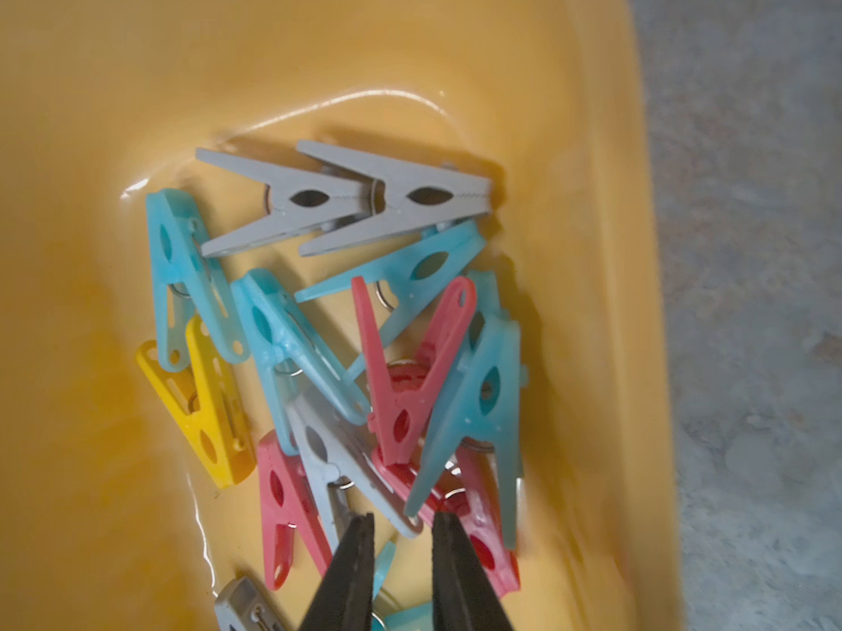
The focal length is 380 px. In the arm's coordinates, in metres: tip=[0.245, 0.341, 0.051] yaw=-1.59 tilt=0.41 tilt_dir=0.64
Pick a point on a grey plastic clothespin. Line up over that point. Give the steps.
Grey plastic clothespin: pixel (340, 471)
Spot straight below the gripper: (412, 509)
Gap right in the image: about -0.025 m
Gap up in the image: about 0.002 m
Image right, in the arm's axes = (cos(yaw), sin(yaw)) = (cos(-1.59), sin(-1.59)) = (-0.019, -1.000)
Image up, in the arm's axes = (-sin(yaw), cos(yaw)) = (1.000, -0.019)
Move = gap right * image right + gap up * image up = -0.025 * (-0.019, -1.000) + 0.002 * (1.000, -0.019) = (0.002, 0.025) m
New position = tip + move = (0.245, 0.341) + (0.002, 0.025) = (0.247, 0.366) m
Length of the move = sqrt(0.002^2 + 0.025^2) = 0.025 m
Lined up already (within 0.02 m)? 0.025 >= 0.02, so no
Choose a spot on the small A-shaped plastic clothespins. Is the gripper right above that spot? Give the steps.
Small A-shaped plastic clothespins: pixel (405, 386)
Spot straight below the gripper: (412, 509)
Gap right in the image: about -0.004 m
Gap up in the image: about 0.030 m
Image right, in the arm's axes = (cos(yaw), sin(yaw)) = (cos(-1.59), sin(-1.59)) = (-0.019, -1.000)
Image up, in the arm's axes = (-sin(yaw), cos(yaw)) = (1.000, -0.019)
Move = gap right * image right + gap up * image up = -0.004 * (-0.019, -1.000) + 0.030 * (1.000, -0.019) = (0.030, 0.003) m
New position = tip + move = (0.245, 0.341) + (0.030, 0.003) = (0.275, 0.344) m
Length of the move = sqrt(0.030^2 + 0.003^2) = 0.030 m
Lined up (within 0.02 m)? 0.030 >= 0.02, so no
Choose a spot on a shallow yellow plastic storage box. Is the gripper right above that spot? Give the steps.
Shallow yellow plastic storage box: pixel (48, 184)
Spot straight below the gripper: (412, 509)
Gap right in the image: about -0.111 m
Gap up in the image: about 0.081 m
Image right, in the arm's axes = (cos(yaw), sin(yaw)) = (cos(-1.59), sin(-1.59)) = (-0.019, -1.000)
Image up, in the arm's axes = (-sin(yaw), cos(yaw)) = (1.000, -0.019)
Move = gap right * image right + gap up * image up = -0.111 * (-0.019, -1.000) + 0.081 * (1.000, -0.019) = (0.083, 0.109) m
New position = tip + move = (0.245, 0.341) + (0.083, 0.109) = (0.328, 0.450) m
Length of the move = sqrt(0.083^2 + 0.109^2) = 0.137 m
Lined up (within 0.02 m)? 0.137 >= 0.02, so no
